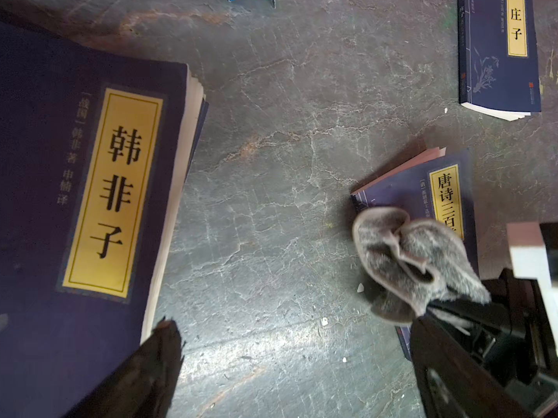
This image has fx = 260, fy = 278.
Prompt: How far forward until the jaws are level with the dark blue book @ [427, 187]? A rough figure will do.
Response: about 19 cm

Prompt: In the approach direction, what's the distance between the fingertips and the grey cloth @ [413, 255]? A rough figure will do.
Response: about 11 cm

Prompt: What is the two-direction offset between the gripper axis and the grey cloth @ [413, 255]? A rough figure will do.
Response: 10 cm right, 7 cm down

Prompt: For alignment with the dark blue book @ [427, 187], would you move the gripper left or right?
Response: right

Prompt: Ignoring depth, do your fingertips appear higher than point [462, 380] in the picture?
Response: yes

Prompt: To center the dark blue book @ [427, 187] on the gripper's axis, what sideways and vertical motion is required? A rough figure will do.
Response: 14 cm right, 5 cm down

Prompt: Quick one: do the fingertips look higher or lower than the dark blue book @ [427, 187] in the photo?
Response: lower

